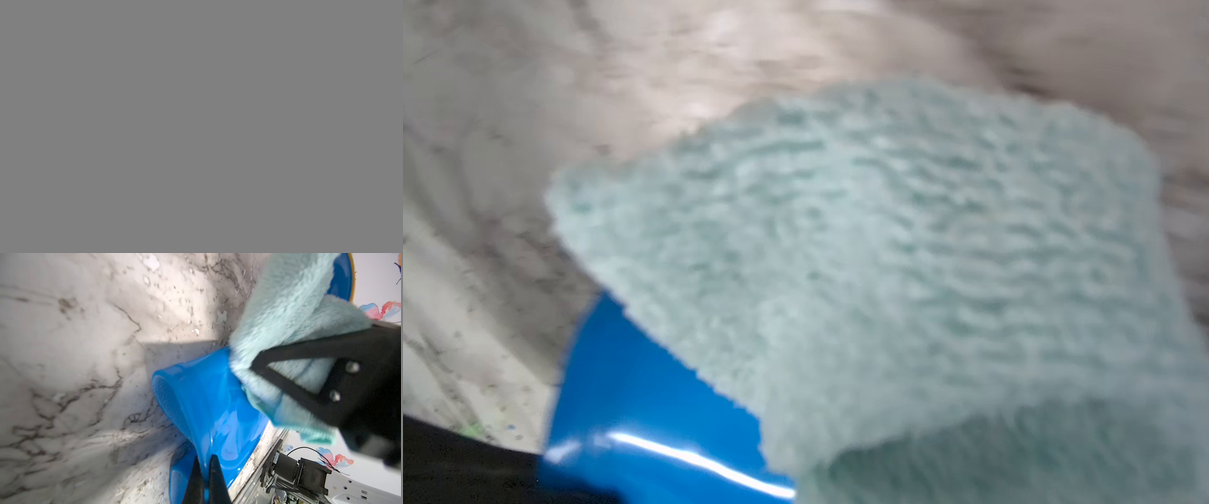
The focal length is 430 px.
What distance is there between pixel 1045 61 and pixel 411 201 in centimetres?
25.5

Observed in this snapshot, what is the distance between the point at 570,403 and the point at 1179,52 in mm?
144

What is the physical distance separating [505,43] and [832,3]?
123 millimetres

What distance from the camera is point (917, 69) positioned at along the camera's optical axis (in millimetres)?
91

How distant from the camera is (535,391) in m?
0.20

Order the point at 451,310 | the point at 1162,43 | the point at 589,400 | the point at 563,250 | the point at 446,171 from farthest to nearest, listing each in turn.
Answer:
the point at 451,310 → the point at 446,171 → the point at 563,250 → the point at 589,400 → the point at 1162,43

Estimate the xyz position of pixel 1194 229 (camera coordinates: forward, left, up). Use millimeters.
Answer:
(73, -75, 4)

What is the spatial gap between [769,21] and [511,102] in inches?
4.29

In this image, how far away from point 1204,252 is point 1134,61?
37 millimetres

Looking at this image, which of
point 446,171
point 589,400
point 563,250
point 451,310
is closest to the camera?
point 589,400

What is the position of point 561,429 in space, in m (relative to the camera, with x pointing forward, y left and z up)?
(0.111, 0.055, -0.038)

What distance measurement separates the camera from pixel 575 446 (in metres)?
0.11

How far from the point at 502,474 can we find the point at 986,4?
0.480ft

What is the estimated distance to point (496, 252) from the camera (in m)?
0.19

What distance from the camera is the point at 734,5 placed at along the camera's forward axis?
10.9 cm

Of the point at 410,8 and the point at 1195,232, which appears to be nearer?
the point at 1195,232

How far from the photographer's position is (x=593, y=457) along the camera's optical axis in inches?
4.36

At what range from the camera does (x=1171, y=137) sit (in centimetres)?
7.1

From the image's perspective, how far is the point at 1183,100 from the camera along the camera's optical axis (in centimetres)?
6.9

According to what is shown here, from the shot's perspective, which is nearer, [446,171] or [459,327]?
[446,171]

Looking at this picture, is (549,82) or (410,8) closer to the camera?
(549,82)

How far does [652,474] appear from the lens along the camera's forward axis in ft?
0.37

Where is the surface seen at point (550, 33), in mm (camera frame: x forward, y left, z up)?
(143, 80, 66)
